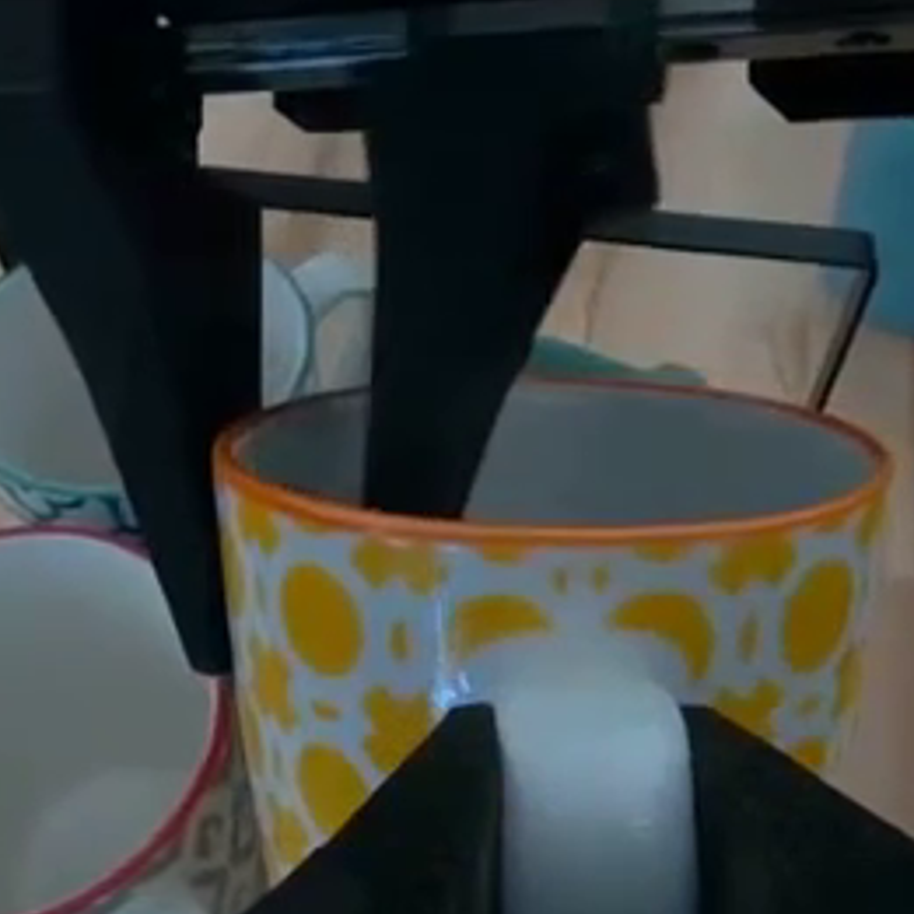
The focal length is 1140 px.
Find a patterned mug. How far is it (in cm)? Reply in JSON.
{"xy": [667, 537], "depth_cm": 10.9}
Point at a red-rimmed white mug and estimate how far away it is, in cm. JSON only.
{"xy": [29, 660], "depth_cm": 25.9}
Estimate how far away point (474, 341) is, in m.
0.133
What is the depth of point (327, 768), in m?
0.131
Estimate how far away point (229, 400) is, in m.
0.156
